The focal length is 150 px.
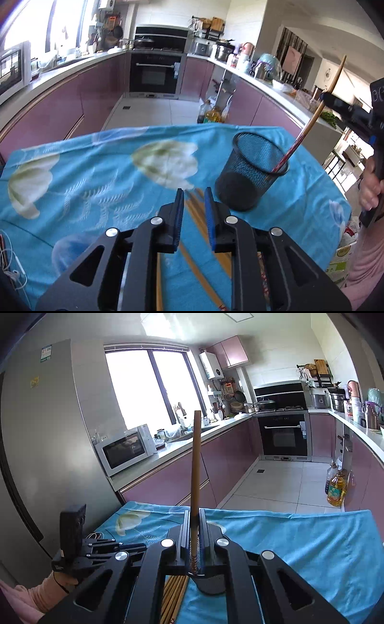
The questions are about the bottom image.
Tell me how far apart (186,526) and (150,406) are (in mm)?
1806

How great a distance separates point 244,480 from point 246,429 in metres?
0.725

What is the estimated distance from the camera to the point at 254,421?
203.8cm

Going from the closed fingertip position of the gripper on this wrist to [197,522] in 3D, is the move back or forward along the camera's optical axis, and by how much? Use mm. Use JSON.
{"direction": "back", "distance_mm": 21}

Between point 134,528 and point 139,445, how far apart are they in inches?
27.19

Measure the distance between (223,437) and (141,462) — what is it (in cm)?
88.8

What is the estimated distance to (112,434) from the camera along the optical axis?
1.173 metres

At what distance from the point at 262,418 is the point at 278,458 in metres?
0.687

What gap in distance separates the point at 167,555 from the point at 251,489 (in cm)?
179.4

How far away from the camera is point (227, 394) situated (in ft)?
7.691

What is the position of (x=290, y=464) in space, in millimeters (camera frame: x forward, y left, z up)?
(1865, -1486, 220)

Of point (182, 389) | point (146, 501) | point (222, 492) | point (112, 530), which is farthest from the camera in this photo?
point (182, 389)

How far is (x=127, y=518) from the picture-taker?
1.748 ft

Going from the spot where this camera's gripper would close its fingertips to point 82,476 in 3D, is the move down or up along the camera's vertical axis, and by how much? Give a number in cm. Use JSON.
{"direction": "up", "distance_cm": 4.5}

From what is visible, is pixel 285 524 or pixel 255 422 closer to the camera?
pixel 285 524

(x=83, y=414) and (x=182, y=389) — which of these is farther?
(x=182, y=389)

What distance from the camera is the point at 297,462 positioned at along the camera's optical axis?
1827mm

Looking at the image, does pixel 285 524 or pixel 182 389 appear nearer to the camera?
pixel 285 524

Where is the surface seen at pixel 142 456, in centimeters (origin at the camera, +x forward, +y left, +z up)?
(101.5, 36.3, 15.5)

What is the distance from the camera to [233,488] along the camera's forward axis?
1719 mm

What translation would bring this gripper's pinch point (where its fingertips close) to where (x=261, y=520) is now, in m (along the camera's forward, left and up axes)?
(0.194, -0.168, -0.068)

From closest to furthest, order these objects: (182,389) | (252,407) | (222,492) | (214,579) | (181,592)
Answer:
1. (214,579)
2. (181,592)
3. (222,492)
4. (182,389)
5. (252,407)

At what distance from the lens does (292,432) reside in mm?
1717

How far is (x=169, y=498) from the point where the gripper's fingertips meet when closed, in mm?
908

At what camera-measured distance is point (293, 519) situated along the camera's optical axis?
0.949 feet

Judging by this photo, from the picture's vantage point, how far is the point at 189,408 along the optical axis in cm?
208.7

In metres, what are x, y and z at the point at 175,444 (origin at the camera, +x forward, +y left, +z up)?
(1.286, 0.155, 0.307)
